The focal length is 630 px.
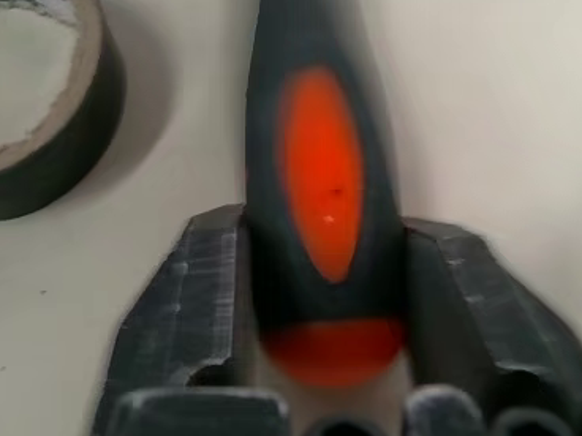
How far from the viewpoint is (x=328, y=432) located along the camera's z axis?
0.201 ft

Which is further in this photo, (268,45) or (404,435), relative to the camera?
(268,45)

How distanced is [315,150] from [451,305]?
0.108 ft

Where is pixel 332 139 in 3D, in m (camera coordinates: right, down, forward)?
(0.007, -0.012, 0.099)

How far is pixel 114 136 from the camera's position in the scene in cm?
11.6

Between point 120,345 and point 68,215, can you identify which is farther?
point 68,215

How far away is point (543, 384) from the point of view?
6.6 cm

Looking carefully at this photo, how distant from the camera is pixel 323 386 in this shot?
0.097m

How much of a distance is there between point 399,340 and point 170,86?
6.2 cm

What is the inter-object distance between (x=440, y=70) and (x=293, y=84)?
3.3cm

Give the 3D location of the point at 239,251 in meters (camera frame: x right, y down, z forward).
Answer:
(-0.007, 0.005, 0.089)

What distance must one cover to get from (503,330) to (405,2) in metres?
0.078

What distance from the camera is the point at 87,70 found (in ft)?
0.333

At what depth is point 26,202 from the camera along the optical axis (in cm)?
10.7

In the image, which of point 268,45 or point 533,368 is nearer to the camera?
point 533,368

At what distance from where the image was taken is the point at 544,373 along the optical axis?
67 mm

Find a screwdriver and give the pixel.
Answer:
(315, 120)

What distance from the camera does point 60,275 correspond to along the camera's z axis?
10.6cm
